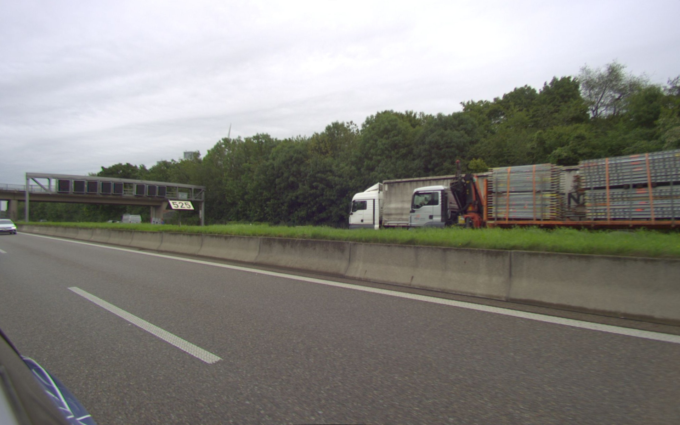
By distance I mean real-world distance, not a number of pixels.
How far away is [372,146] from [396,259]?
38.6 metres

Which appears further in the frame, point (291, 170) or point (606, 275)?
point (291, 170)

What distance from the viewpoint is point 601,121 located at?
3846 cm

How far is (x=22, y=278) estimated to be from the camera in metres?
8.97

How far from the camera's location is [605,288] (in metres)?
5.03

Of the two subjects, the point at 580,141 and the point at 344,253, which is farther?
the point at 580,141

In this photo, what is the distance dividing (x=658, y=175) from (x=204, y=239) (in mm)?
15090

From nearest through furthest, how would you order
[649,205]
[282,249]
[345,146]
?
1. [282,249]
2. [649,205]
3. [345,146]

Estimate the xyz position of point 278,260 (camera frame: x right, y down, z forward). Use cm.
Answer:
(-156, 134, 977)

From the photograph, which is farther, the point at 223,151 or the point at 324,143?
the point at 223,151

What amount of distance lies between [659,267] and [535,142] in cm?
3361

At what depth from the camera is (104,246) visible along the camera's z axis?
19054 millimetres

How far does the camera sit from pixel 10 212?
2477 inches

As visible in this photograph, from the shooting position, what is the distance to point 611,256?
5138 millimetres

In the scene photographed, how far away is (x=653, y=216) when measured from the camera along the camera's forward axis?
11.9 meters

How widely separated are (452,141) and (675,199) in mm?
28189

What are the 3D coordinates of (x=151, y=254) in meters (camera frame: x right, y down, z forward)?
(-7.67, 1.74, 14.78)

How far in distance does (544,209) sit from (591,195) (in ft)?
5.71

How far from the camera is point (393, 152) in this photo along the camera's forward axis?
1848 inches

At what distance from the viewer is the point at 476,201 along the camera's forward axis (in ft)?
48.2

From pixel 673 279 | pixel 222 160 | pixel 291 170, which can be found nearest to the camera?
pixel 673 279

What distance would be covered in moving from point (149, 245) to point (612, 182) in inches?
713

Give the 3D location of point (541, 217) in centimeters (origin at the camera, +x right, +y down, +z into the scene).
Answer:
(790, 24, 1352)
